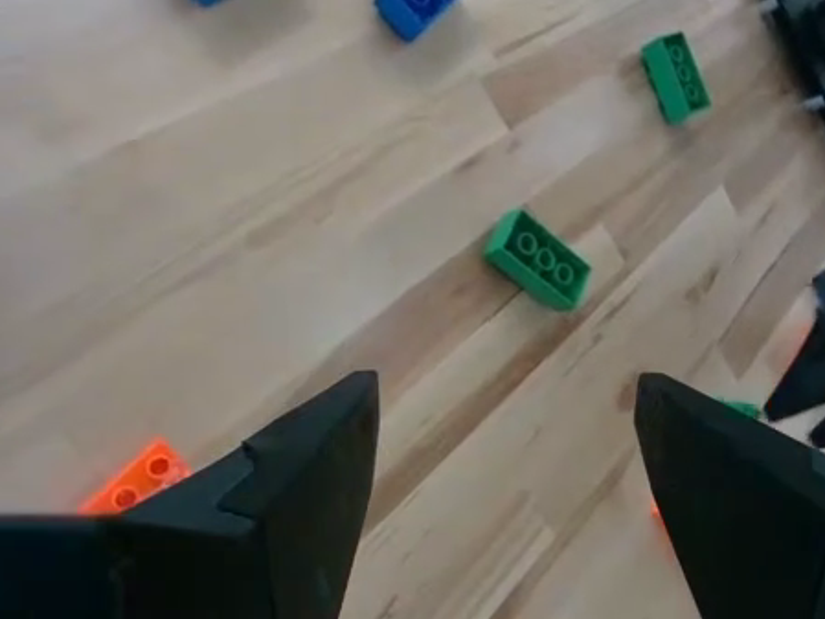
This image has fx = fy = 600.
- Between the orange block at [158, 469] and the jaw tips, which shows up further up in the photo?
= the jaw tips
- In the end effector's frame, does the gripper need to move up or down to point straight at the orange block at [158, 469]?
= down
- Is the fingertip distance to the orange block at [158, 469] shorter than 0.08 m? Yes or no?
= no
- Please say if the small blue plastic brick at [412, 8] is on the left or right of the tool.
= left
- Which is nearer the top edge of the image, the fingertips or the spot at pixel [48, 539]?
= the fingertips
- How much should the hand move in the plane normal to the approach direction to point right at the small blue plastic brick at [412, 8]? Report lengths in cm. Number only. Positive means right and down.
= (-4, -10)
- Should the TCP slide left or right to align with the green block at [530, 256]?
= right
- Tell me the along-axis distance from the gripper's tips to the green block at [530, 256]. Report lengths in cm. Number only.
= 26
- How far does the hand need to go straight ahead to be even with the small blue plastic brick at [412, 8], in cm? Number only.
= 28
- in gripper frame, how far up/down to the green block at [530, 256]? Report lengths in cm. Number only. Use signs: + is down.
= 4
